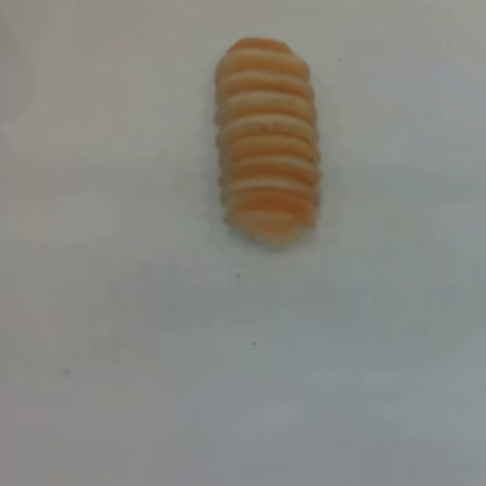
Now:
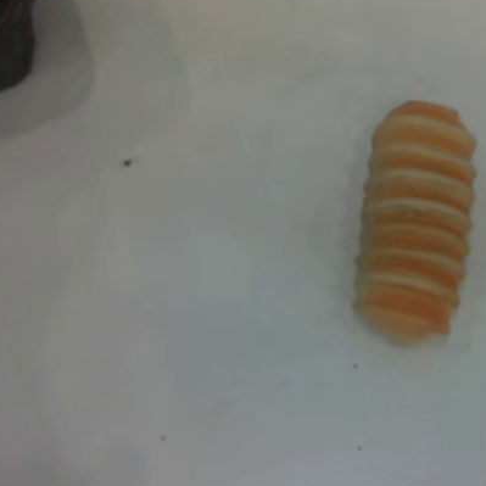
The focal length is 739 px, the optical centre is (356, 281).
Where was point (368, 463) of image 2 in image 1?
[263, 353]
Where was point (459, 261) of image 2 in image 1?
[312, 164]
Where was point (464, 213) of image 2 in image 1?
[309, 124]
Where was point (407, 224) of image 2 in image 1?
[257, 137]
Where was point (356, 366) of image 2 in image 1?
[237, 275]
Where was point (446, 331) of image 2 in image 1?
[312, 226]
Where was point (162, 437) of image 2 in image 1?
[65, 370]
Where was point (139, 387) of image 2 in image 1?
[34, 331]
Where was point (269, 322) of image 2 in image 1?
[150, 252]
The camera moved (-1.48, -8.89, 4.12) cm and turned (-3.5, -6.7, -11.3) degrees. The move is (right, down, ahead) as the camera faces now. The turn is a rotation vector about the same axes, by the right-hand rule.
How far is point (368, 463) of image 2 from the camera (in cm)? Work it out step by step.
Match in image 1: (263, 353)
Lens distortion: small
Without the rotation = (263, 353) rotated by (3.5, 6.7, 11.3) degrees = (342, 297)
Disparity in y = 297 − 463 = -166 px
Pixels from centre = 297 − 281 = 16 px
Depth = (focal length × move down − pixels from centre × move ahead) ÷ disparity = (739 × (-8.89) − 16 × 4.12) ÷ (-166) = (-6569.71 − 65.92) ÷ (-166) = -6635.63 ÷ (-166) = 40.0 cm
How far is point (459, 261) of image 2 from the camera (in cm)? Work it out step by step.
Match in image 1: (312, 164)
Lens distortion: small
Without the rotation = (312, 164) rotated by (3.5, 6.7, 11.3) degrees = (427, 119)
Disparity in y = 119 − 261 = -142 px
Pixels from centre = 119 − 281 = -162 px
Depth = (focal length × move down − pixels from centre × move ahead) ÷ disparity = (739 × (-8.89) − (-162) × 4.12) ÷ (-142) = (-6569.71 − (-667.44)) ÷ (-142) = -5902.27 ÷ (-142) = 41.6 cm
